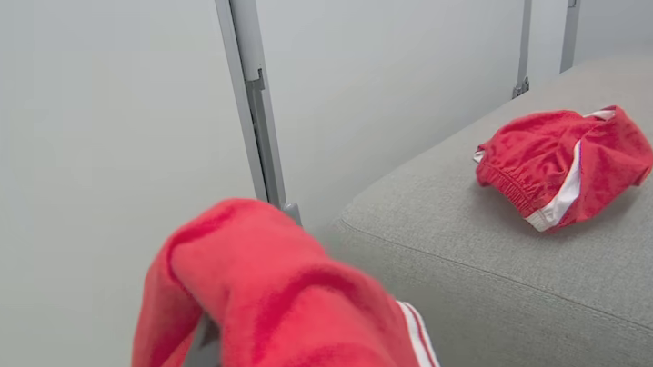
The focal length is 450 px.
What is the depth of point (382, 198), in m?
0.606
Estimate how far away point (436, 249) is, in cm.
49.4
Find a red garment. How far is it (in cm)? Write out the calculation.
Location: (563, 160)
Edges: (509, 198), (627, 116)
Size in pixels = sqrt((627 - 509)**2 + (198 - 116)**2) = 144 px
Real size ~ 14.1 cm
Depth = focal length * real size / size in pixels = 450 * 14.1 / 144 = 44.1 cm
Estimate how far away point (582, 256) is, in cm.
41.0
